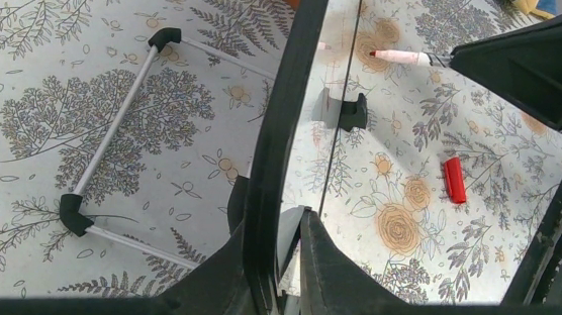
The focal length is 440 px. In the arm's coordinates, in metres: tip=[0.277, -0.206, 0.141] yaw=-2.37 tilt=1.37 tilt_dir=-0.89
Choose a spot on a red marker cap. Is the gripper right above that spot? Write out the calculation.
Red marker cap: at (455, 182)
Spot straight below the gripper: (194, 289)
Offset right in the image ≈ 0.217 m
Offset up in the image ≈ 0.108 m
Image right, in the arm's axes = (cos(yaw), sin(yaw)) = (cos(-2.37), sin(-2.37)) = (-0.717, -0.697)
Image up, in the arm's axes = (-sin(yaw), cos(yaw)) = (0.697, -0.717)
Move = offset right · image right + offset up · image up = 0.217 · (-0.717, -0.697) + 0.108 · (0.697, -0.717) = (-0.080, -0.229) m
Target = tip + move = (0.277, -0.206) + (-0.080, -0.229) = (0.197, -0.435) m
Distance to move = √((-0.080)² + (-0.229)²) = 0.243 m
Lined up (within 0.02 m)? 0.243 ≥ 0.02, so no
